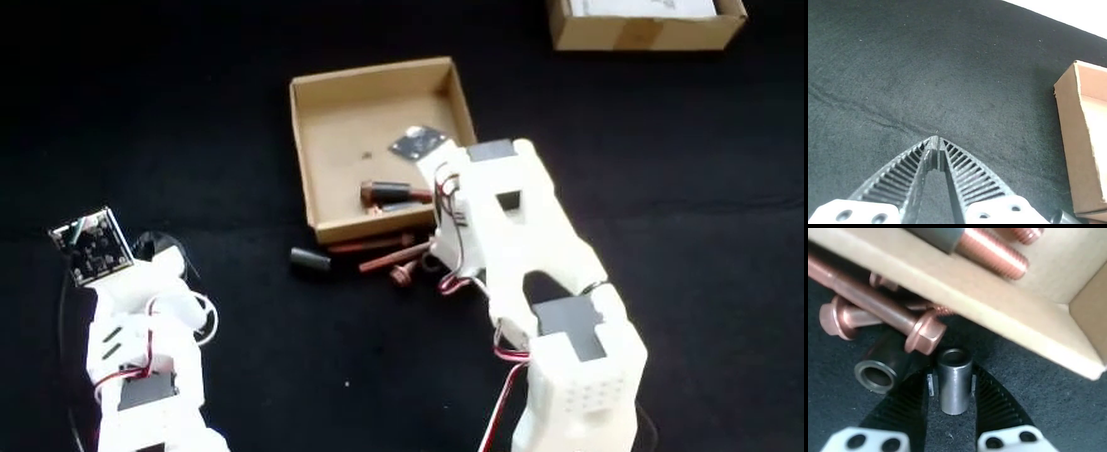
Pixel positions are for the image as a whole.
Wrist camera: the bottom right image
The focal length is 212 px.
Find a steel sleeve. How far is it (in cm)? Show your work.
Position in the image: (955, 391)
Edge pixels: (953, 348), (953, 414)
Size in pixels = 414 - 348 = 66 px
True size ≈ 4.0 cm
Depth = focal length · true size / size in pixels = 212 · 4.0 / 66 = 12.8 cm
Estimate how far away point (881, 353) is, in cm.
11.1
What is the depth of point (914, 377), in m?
0.115
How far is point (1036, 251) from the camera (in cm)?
10.6
